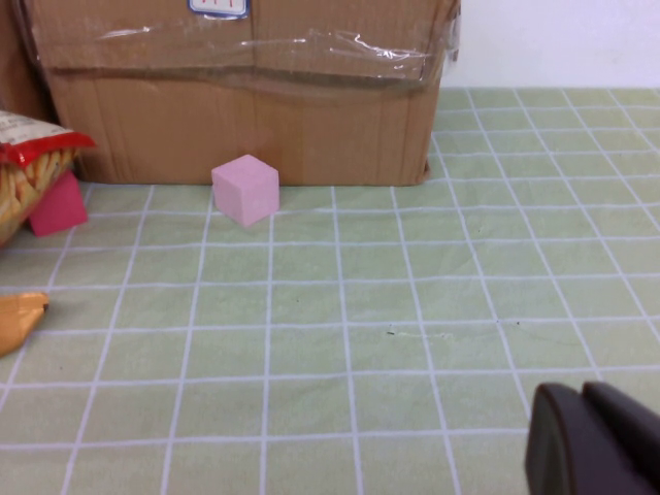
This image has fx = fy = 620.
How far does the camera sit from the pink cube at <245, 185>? 45.9 cm
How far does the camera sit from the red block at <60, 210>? 45.1 cm
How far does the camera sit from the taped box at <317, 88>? 45.0 cm
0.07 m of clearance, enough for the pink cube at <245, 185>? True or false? True
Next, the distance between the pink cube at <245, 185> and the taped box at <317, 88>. 8.7 cm
